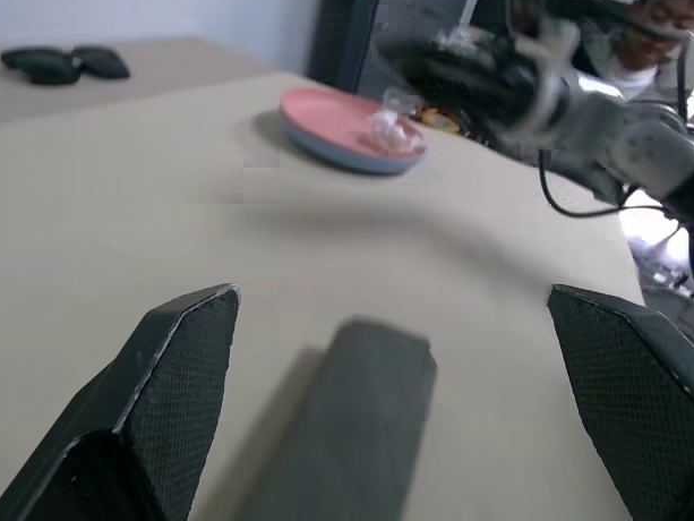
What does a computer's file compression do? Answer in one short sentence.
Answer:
It makes files smaller so they take up less storage space.
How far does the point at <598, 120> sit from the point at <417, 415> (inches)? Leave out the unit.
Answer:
10.1
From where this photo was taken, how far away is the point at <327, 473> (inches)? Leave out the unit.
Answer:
6.9
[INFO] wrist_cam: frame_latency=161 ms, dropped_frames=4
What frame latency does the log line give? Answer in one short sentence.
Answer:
The frame latency is 161 ms.
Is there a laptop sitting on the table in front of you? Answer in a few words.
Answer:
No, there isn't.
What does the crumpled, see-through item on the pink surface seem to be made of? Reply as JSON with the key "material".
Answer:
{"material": "plastic"}
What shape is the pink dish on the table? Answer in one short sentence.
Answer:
The pink dish is round.
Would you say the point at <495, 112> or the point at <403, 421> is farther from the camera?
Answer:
point at <495, 112>
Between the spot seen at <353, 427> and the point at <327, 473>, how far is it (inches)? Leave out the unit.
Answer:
1.0
